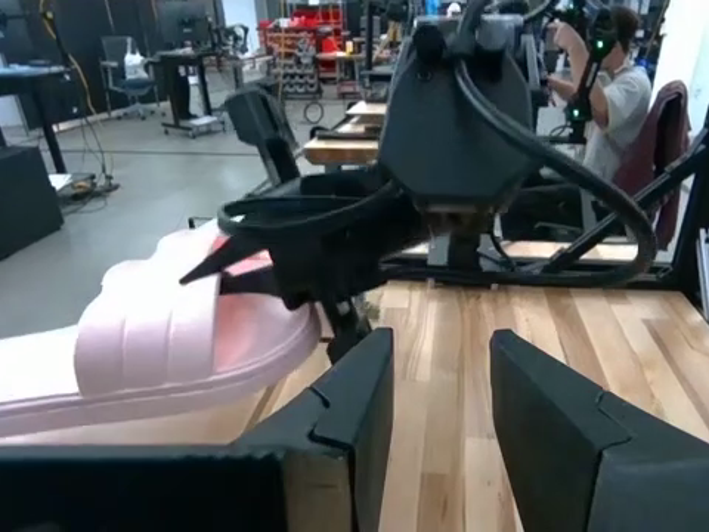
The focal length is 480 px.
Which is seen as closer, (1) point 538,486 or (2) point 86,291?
(1) point 538,486

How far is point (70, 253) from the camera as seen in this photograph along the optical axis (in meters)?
3.145

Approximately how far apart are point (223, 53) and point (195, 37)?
33.1cm

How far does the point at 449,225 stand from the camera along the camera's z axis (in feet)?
0.809

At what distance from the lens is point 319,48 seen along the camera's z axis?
5.764 m

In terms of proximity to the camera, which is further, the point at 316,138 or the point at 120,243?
the point at 120,243

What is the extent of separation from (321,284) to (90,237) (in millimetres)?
3547

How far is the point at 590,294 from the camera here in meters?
0.752

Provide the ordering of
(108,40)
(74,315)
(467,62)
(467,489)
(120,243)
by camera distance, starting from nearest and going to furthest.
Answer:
1. (467,62)
2. (467,489)
3. (74,315)
4. (120,243)
5. (108,40)

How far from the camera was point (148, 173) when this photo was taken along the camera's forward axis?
4753mm

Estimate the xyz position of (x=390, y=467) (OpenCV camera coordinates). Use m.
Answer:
(0.037, 0.203, 0.478)

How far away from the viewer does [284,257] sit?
0.292 m

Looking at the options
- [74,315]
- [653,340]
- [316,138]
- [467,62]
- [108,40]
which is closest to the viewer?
[467,62]

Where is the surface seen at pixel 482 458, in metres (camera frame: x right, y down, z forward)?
(0.132, 0.199, 0.479)

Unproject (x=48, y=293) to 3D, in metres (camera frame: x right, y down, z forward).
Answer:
(-1.608, 0.145, 2.692)

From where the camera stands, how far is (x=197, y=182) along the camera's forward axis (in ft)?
14.579

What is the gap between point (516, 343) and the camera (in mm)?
93

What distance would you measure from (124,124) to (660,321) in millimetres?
6523

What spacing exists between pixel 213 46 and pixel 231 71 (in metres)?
0.388

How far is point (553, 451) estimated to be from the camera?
0.068 m

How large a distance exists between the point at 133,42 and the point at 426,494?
6.268 metres

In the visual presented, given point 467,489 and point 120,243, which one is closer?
point 467,489

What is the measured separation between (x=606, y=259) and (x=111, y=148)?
5687 millimetres
